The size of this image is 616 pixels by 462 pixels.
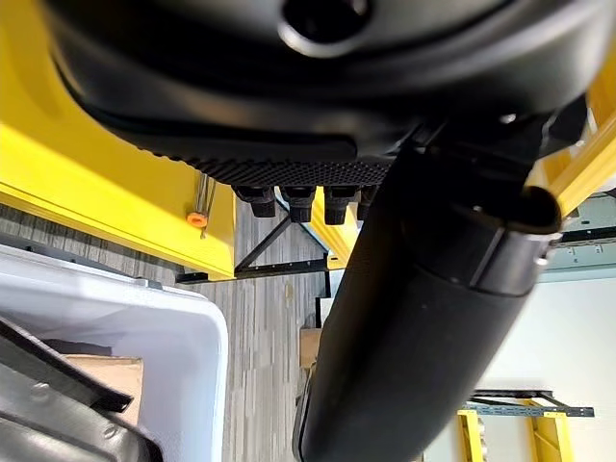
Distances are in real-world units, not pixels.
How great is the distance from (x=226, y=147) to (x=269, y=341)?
1.404 metres

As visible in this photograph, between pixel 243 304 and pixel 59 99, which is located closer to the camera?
pixel 59 99

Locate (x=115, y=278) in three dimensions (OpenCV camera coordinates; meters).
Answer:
(-0.184, 0.030, 0.260)

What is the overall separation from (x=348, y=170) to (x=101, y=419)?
1.062 feet

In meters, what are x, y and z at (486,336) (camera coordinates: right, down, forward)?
(0.034, 0.019, 0.061)

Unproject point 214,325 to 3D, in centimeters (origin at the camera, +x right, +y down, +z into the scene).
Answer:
(-13.0, 9.8, 35.4)

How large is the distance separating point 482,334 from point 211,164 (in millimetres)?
79

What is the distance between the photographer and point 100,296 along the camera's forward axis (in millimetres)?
235

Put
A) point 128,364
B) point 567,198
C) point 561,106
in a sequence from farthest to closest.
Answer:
point 567,198 → point 128,364 → point 561,106

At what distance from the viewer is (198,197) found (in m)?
0.727

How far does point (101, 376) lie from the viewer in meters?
0.293

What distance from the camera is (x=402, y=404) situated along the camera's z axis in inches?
2.76

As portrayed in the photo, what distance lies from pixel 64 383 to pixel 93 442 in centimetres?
6.4

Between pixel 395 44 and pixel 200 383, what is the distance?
0.393 metres

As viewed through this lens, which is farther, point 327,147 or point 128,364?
point 128,364

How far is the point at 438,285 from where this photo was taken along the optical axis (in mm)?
57

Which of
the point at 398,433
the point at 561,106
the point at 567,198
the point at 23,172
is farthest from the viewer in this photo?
the point at 567,198

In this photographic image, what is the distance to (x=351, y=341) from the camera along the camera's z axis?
6.9 centimetres

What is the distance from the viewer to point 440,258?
2.19 inches

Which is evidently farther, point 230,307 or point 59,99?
point 230,307

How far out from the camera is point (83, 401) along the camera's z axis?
245 millimetres

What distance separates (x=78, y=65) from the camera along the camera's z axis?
4.9 centimetres

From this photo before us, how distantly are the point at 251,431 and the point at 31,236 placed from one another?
997mm
